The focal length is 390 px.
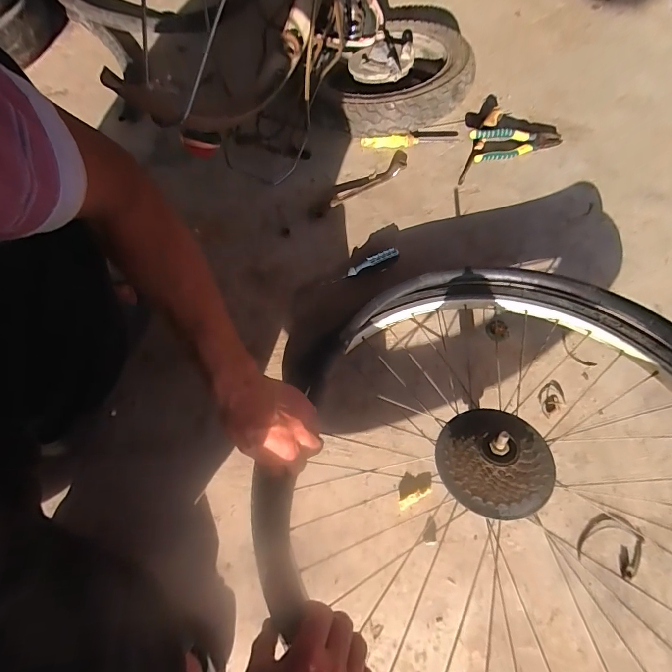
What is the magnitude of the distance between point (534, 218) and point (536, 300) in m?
0.23

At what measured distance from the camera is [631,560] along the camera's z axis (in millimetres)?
526

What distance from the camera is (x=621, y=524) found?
0.55 metres

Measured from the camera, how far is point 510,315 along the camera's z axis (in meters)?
0.65

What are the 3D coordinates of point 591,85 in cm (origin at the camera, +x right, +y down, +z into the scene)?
(55.3, -54.2, 84.1)

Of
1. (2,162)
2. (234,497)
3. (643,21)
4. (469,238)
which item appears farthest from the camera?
(643,21)

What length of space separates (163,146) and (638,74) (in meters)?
1.05

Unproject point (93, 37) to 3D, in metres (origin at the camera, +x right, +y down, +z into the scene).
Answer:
(-0.630, -0.775, 0.984)

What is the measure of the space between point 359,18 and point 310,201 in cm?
42.1

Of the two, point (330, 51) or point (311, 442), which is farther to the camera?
point (330, 51)

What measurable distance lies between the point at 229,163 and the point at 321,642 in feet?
2.67

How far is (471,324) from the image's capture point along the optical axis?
0.67 metres

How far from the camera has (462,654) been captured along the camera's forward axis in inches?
18.97

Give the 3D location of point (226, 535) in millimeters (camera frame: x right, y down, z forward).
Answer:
(-154, 277, 545)

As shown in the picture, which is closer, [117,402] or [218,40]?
[117,402]

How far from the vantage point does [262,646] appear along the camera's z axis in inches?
14.77

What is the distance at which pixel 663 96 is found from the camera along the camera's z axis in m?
0.86

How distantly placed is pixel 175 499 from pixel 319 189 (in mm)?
614

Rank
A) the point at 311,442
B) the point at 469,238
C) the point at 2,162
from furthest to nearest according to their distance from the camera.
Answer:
the point at 469,238, the point at 311,442, the point at 2,162

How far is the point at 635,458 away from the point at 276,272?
64.0 centimetres

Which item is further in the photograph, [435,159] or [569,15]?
[569,15]

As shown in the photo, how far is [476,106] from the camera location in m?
0.88

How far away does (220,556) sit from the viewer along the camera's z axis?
1.756 ft
